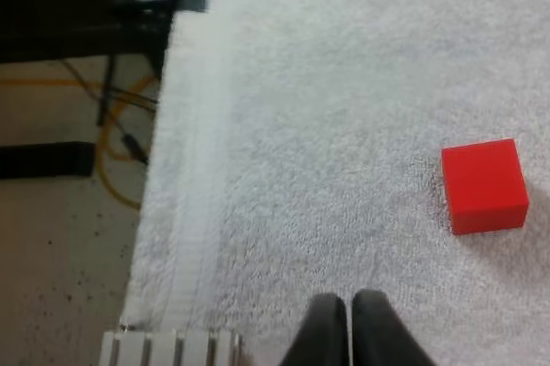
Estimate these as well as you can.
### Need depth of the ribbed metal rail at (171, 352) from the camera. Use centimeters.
Around 32.9 cm

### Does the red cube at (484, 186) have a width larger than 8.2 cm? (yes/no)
No

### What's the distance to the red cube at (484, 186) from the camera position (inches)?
Around 12.2 in

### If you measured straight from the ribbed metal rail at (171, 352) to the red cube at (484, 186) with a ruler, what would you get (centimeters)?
Around 18.9 cm

